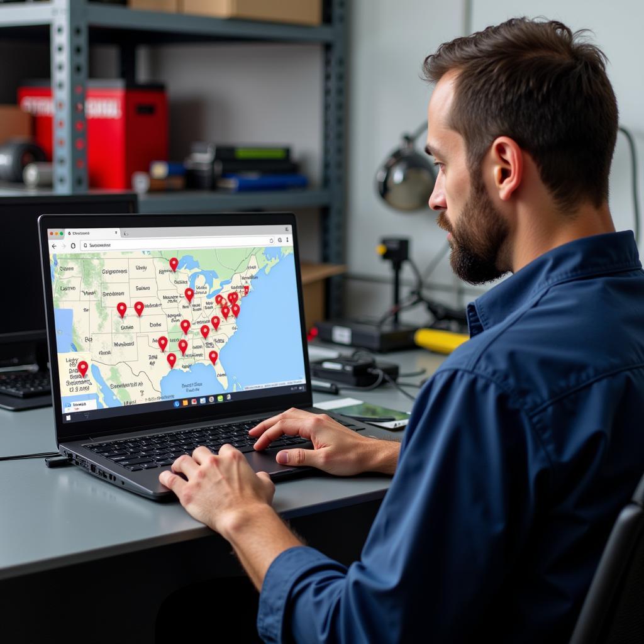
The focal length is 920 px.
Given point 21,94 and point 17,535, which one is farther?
point 21,94

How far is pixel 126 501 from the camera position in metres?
1.07

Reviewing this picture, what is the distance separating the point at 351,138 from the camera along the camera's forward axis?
250 centimetres

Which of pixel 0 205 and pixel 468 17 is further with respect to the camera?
pixel 468 17

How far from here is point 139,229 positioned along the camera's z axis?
4.25ft

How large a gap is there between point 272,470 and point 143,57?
220 centimetres

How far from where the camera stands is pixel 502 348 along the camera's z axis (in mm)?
803

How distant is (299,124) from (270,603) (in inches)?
74.7

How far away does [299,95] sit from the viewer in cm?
258

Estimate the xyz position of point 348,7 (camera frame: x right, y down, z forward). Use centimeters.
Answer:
(7, -84, 245)

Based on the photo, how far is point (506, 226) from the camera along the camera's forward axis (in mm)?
944

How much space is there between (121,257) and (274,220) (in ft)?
0.83

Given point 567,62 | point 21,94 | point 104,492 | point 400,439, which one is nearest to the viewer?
point 567,62

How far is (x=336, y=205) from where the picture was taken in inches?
99.2

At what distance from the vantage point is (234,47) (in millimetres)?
2711

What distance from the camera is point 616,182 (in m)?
1.96

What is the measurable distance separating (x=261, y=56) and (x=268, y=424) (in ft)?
5.51

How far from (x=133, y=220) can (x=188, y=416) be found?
0.94 feet

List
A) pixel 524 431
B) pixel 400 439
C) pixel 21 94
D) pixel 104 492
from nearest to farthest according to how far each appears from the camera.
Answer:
pixel 524 431 < pixel 104 492 < pixel 400 439 < pixel 21 94

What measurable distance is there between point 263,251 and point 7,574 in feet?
2.12

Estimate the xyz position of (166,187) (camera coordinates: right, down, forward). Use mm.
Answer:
(-401, -346, 2367)

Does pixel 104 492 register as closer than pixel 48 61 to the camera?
Yes

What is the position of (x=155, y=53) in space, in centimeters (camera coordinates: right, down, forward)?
(-54, -87, 298)
